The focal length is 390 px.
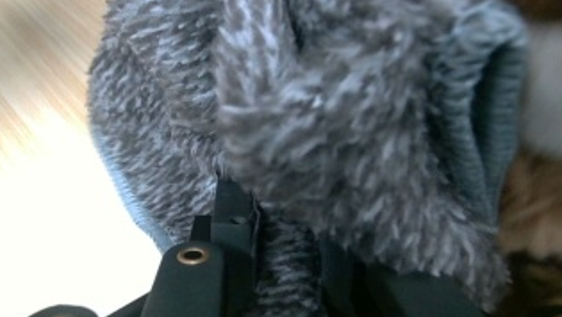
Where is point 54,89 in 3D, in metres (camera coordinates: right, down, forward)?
(-0.092, -0.028, 0.149)

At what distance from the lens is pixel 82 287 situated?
0.410 feet

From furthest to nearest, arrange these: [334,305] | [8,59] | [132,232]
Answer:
[8,59]
[132,232]
[334,305]

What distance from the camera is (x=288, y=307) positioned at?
7.8 centimetres

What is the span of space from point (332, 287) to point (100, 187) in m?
0.096

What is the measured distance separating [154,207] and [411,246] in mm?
59

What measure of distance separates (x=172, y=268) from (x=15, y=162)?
11.5 centimetres

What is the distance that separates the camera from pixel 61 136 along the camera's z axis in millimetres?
143

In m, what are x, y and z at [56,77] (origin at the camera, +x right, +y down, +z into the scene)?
(-0.092, -0.033, 0.151)

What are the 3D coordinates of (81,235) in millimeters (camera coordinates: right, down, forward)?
(-71, 28, 130)

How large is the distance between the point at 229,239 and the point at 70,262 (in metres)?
0.085

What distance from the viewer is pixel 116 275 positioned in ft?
0.412

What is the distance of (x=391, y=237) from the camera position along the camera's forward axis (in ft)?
0.231

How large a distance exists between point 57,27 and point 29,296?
0.360 feet

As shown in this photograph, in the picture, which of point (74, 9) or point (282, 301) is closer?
point (282, 301)

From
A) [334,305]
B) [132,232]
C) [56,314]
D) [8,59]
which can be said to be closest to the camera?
[56,314]

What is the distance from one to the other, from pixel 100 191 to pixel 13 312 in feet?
0.169

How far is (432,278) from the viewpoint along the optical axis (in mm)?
68

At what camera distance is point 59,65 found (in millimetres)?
152

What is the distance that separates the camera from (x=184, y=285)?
0.061m

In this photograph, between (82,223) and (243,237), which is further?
(82,223)

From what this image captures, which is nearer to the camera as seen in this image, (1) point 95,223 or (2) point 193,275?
(2) point 193,275

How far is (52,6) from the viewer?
16.1 centimetres
